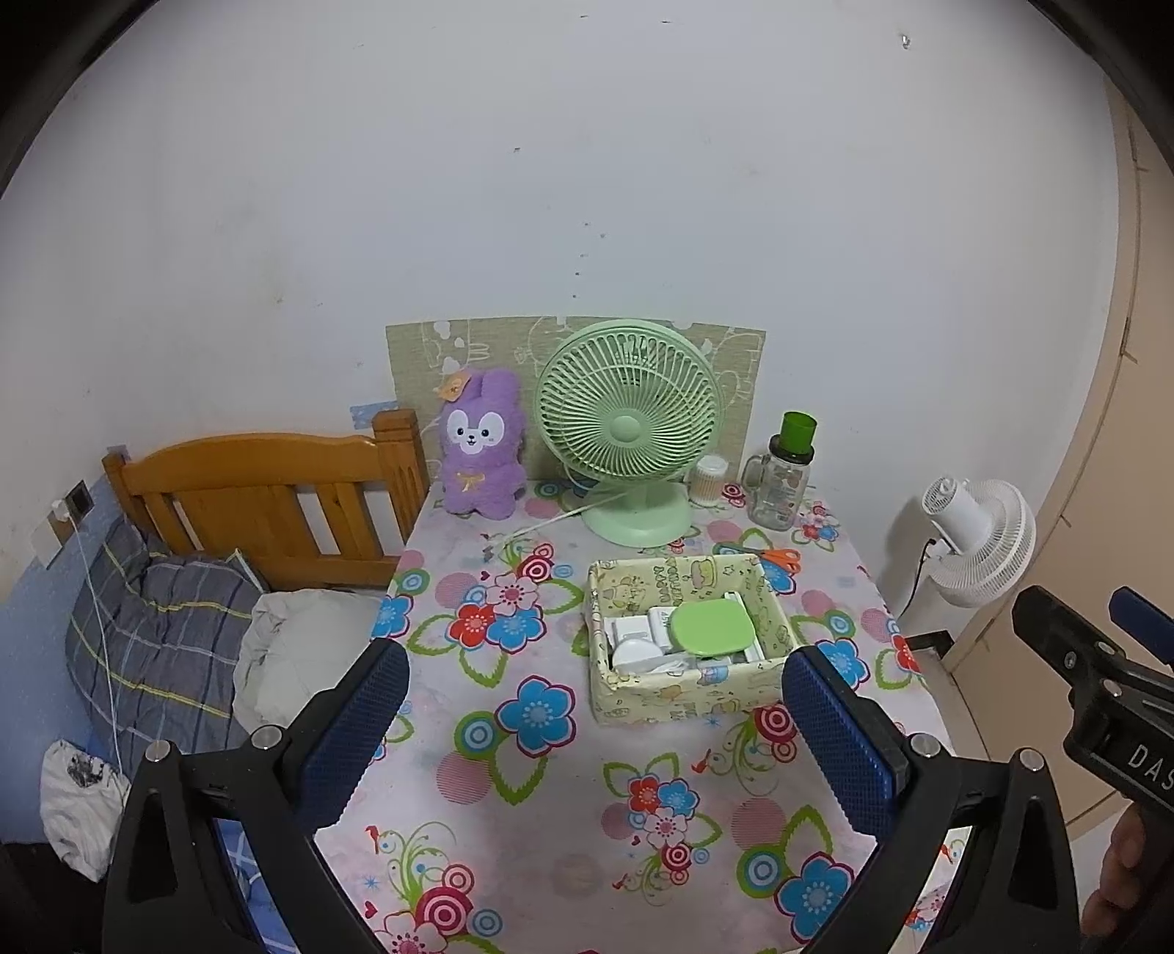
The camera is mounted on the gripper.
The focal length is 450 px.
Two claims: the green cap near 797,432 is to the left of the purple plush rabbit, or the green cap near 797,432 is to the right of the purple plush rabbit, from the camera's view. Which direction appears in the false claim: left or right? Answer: left
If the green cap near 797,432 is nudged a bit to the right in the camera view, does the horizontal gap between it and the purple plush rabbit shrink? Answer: no
